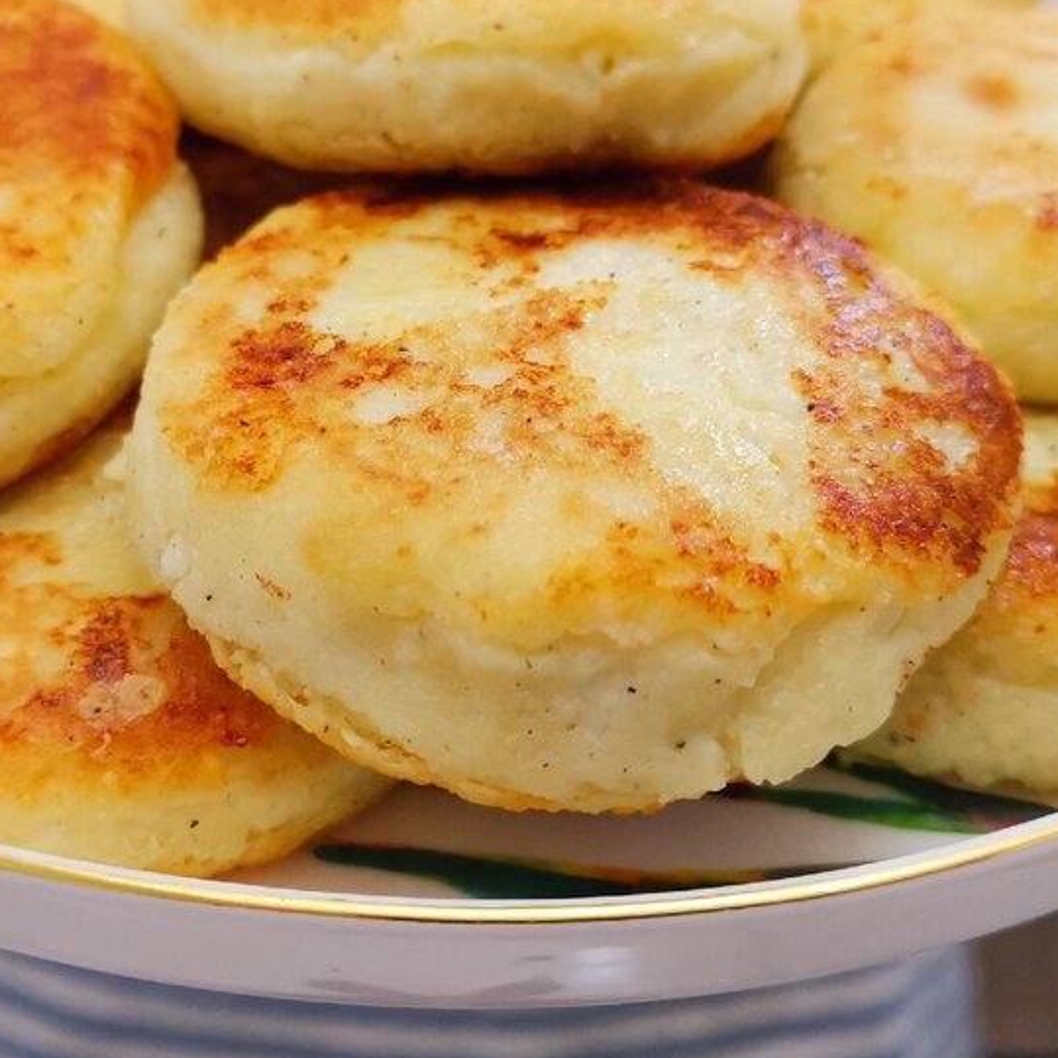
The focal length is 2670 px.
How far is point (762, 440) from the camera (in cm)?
27.6
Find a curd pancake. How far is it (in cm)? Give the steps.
Position in the image: (566, 487)
Edges: (128, 458), (1011, 515)
Size in the image = sqrt((1011 - 128)^2 + (515 - 458)^2) = 885 px
Real size ≈ 9.0 cm
Depth = focal length * real size / size in the image = 2670 * 9.0 / 885 = 27.2 cm
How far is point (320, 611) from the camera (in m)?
0.27
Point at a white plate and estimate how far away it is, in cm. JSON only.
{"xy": [430, 856], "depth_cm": 27.1}
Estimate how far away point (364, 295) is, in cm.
29.9
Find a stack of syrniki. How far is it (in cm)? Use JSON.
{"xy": [466, 342], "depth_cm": 28.6}
